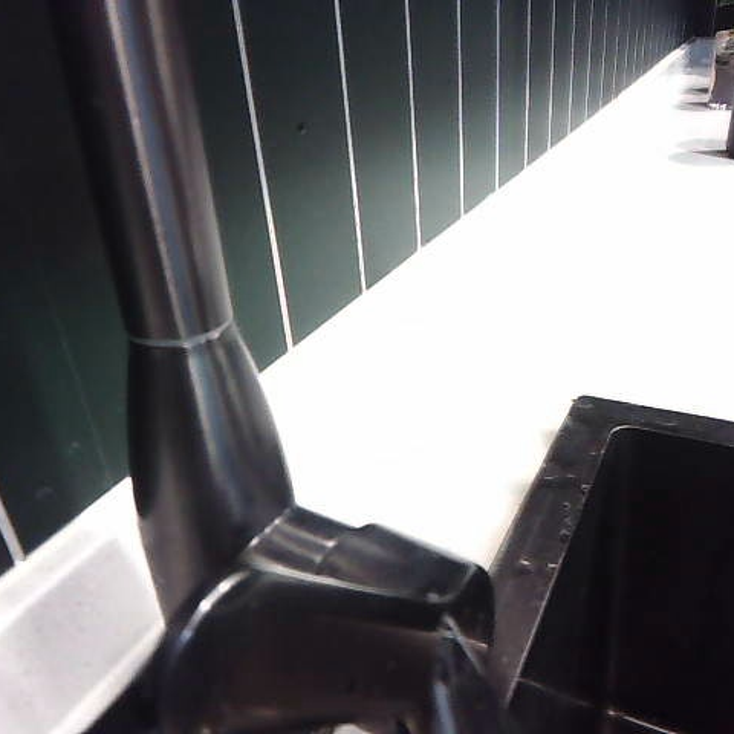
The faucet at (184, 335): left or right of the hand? Left.
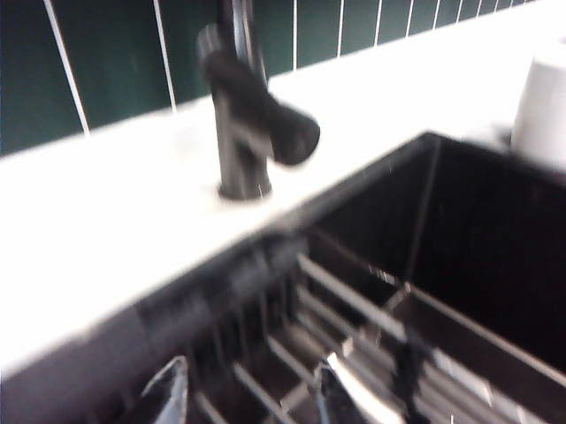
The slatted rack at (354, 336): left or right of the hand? Right.
